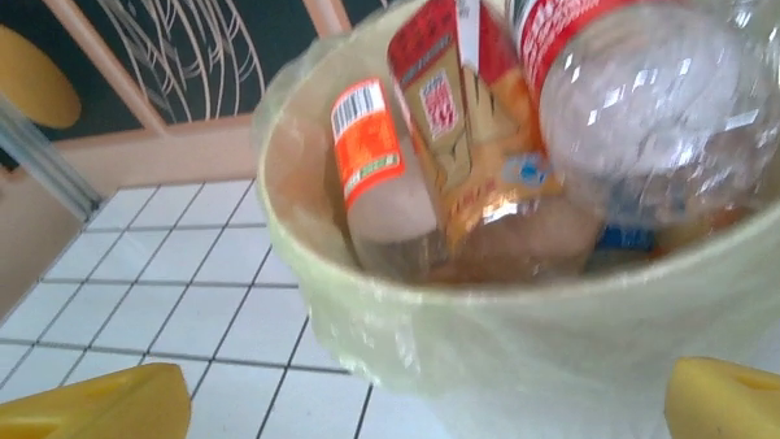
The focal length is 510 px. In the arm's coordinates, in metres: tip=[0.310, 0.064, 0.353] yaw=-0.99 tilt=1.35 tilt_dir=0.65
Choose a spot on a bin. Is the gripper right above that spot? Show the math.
Bin: pixel (584, 311)
Where the gripper would land: below the picture
Error right in the picture ≈ 0.035 m
Error up in the picture ≈ 0.044 m
Picture right, in the arm's axes = (cos(yaw), sin(yaw)) = (cos(-0.99), sin(-0.99)) = (0.549, -0.836)
Picture up, in the arm's axes = (-sin(yaw), cos(yaw)) = (0.836, 0.549)
Move = error right × picture right + error up × picture up = 0.035 × (0.549, -0.836) + 0.044 × (0.836, 0.549) = (0.056, -0.005) m
Target = tip + move = (0.310, 0.064) + (0.056, -0.005) = (0.366, 0.059) m
Length of the move = √(0.056² + (-0.005)²) = 0.056 m
Lined up (within 0.02 m)? 0.056 ≥ 0.02, so no
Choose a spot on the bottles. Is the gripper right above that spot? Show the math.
Bottles: pixel (610, 51)
Where the gripper would land: below the picture
Error right in the picture ≈ 0.059 m
Error up in the picture ≈ 0.094 m
Picture right, in the arm's axes = (cos(yaw), sin(yaw)) = (cos(-0.99), sin(-0.99)) = (0.549, -0.836)
Picture up, in the arm's axes = (-sin(yaw), cos(yaw)) = (0.836, 0.549)
Move = error right × picture right + error up × picture up = 0.059 × (0.549, -0.836) + 0.094 × (0.836, 0.549) = (0.111, 0.002) m
Target = tip + move = (0.310, 0.064) + (0.111, 0.002) = (0.421, 0.066) m
Length of the move = √(0.111² + 0.002²) = 0.111 m
Lined up (within 0.02 m)? 0.111 ≥ 0.02, so no
